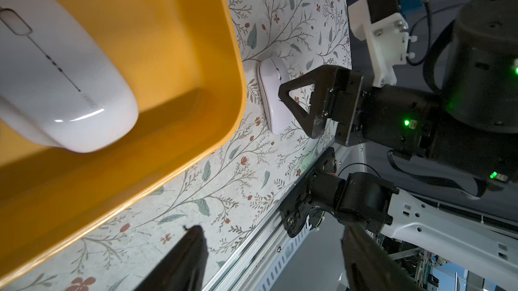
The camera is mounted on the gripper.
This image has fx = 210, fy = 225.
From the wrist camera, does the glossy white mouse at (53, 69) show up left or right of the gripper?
The answer is left.
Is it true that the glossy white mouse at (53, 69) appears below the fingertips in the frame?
No.
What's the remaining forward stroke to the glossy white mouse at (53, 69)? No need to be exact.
Close to 0.06 m.
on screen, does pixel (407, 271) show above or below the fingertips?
In the frame, pixel (407, 271) is below the fingertips.
